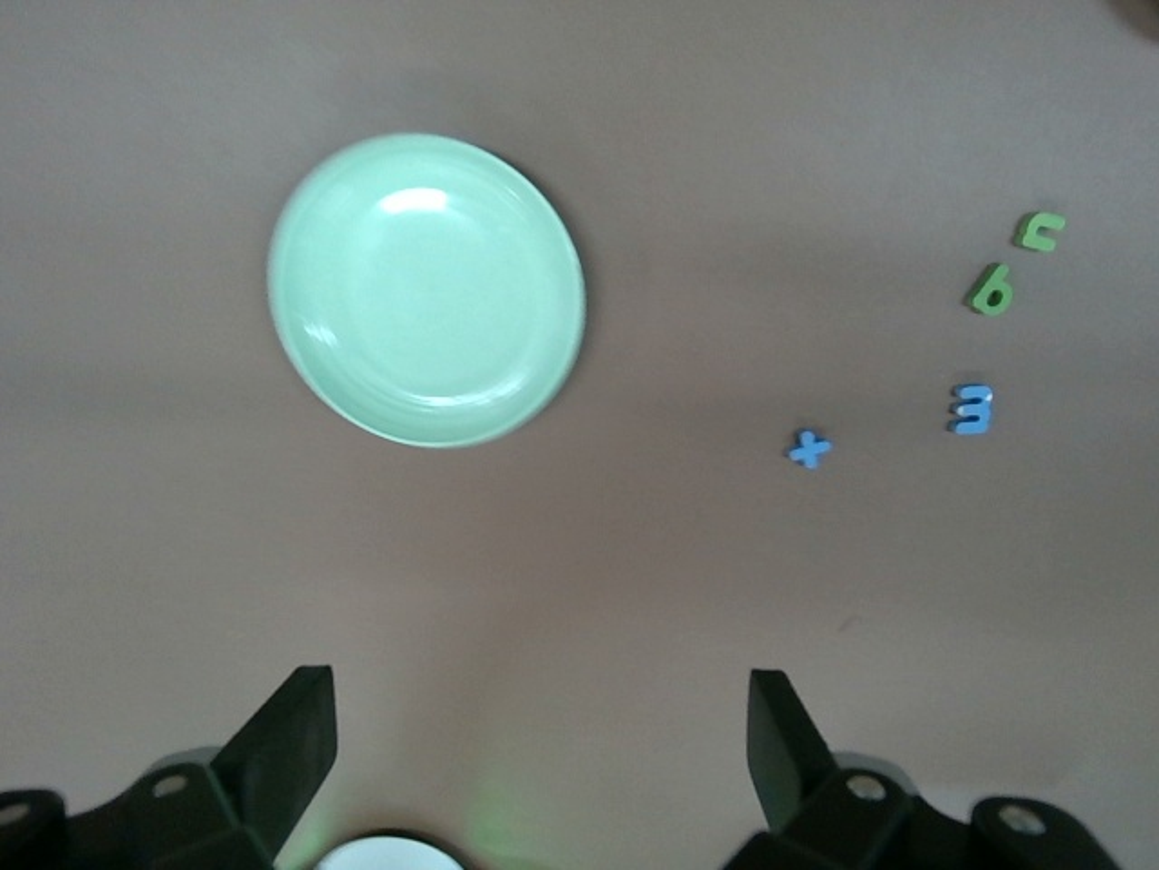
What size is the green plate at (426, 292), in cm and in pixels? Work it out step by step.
Actual size ≈ 20.3 cm
Opposite edges: (267, 290), (585, 290)
Apparent size = 585 − 267 = 318 px
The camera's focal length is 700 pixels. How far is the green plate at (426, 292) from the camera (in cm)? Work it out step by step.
Distance = focal length × actual size ÷ apparent size = 700 × 20.3 ÷ 318 = 44.7 cm
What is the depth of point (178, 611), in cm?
56.1
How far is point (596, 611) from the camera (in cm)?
57.3
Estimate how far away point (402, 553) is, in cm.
54.8
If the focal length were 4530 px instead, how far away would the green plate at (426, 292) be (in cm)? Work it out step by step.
Distance = focal length × actual size ÷ apparent size = 4530 × 20.3 ÷ 318 = 289.2 cm
